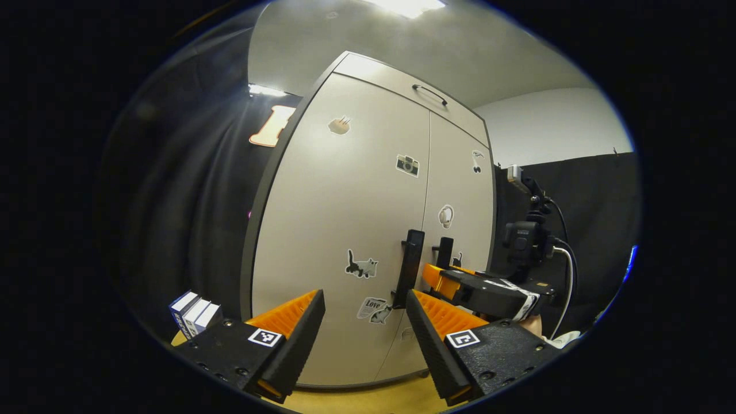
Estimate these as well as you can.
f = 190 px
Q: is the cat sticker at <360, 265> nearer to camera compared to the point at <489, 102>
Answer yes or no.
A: yes
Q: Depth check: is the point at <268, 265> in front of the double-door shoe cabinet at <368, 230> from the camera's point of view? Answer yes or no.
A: yes
